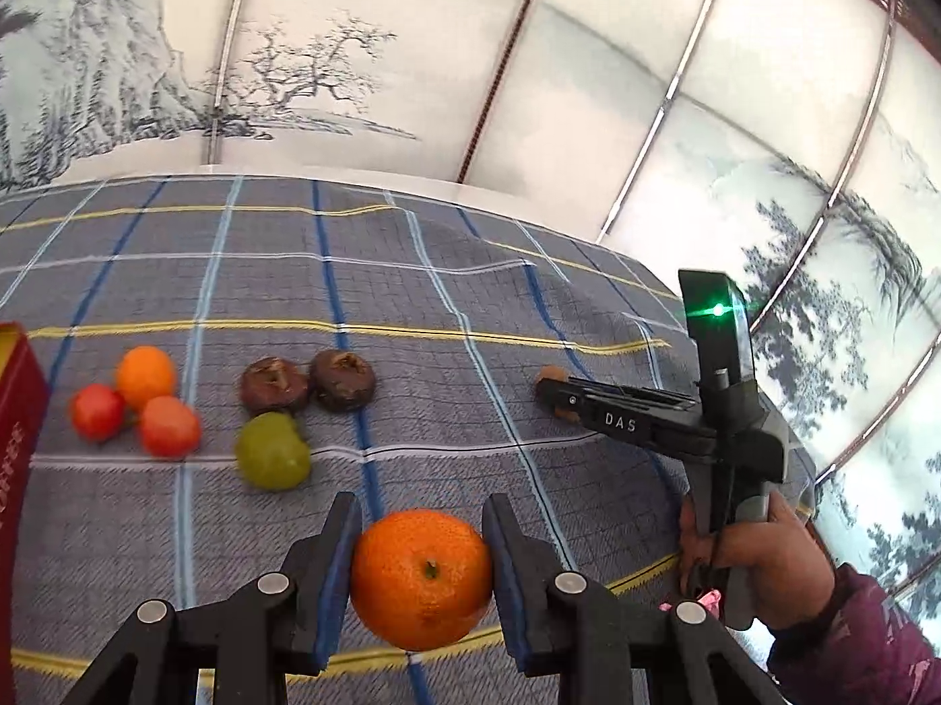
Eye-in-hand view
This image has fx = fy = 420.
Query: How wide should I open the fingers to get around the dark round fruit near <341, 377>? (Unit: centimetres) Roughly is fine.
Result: 4
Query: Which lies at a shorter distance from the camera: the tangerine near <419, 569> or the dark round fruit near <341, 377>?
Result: tangerine
